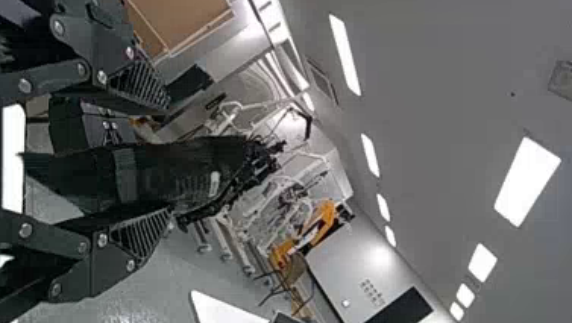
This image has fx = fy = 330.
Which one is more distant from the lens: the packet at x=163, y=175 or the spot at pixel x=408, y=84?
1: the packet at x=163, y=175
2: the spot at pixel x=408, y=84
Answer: 2
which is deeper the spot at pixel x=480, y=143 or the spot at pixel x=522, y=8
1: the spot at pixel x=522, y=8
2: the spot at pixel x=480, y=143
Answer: 2
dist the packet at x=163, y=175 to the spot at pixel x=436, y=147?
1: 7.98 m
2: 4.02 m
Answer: 2
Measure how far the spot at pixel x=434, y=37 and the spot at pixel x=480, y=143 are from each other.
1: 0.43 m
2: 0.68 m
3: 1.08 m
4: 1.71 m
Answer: 3
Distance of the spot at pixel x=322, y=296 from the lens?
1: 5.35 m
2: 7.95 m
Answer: 2
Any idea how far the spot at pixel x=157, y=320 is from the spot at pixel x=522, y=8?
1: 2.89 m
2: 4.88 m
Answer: 1
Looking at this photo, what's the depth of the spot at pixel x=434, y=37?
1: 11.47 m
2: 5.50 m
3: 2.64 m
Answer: 3
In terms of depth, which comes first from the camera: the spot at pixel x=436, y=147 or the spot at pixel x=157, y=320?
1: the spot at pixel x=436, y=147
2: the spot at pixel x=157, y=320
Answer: 2
